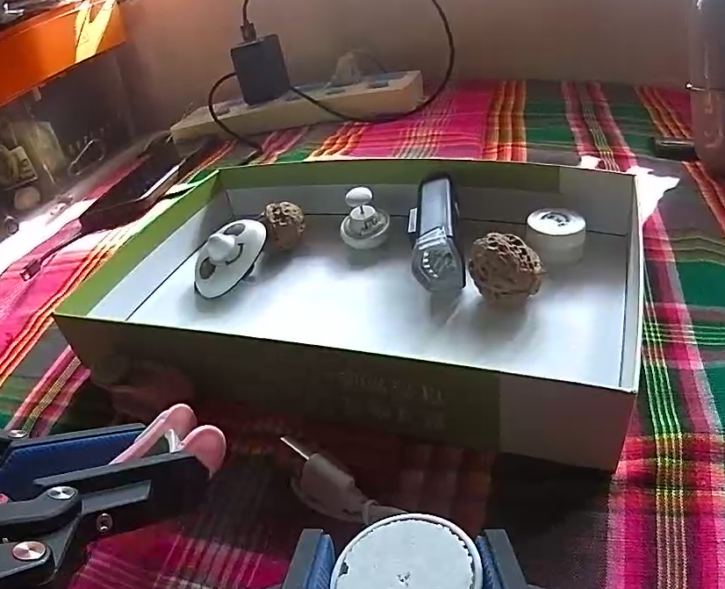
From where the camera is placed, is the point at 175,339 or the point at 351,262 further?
the point at 351,262

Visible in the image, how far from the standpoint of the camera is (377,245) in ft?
0.877

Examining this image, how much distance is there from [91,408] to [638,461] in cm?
22.4

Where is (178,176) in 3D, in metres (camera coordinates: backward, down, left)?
(-0.444, -0.107, 0.157)

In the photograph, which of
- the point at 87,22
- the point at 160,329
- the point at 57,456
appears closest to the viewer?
the point at 57,456

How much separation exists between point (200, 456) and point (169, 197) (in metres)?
0.313

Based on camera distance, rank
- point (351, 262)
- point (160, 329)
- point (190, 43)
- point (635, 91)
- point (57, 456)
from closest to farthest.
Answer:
point (57, 456), point (160, 329), point (351, 262), point (635, 91), point (190, 43)

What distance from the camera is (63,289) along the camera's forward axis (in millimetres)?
336

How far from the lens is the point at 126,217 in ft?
1.311

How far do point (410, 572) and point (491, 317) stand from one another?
0.130 meters

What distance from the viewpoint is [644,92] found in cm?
47.0

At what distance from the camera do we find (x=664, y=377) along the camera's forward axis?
17.1 cm

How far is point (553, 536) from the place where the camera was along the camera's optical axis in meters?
0.133

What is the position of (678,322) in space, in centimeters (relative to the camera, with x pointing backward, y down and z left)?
(-19.3, 0.6, -12.7)

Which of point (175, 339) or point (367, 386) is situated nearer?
point (367, 386)

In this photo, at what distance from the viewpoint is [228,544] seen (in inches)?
5.97

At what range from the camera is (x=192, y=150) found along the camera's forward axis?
0.480 m

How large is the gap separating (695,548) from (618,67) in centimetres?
51.6

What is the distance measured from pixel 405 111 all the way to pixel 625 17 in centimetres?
25.5

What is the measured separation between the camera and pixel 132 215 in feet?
1.311

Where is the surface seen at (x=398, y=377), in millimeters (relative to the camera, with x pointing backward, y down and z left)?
(-156, 24, -10)

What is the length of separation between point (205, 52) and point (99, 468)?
61.7 centimetres

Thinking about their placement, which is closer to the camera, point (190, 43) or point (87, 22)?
point (87, 22)
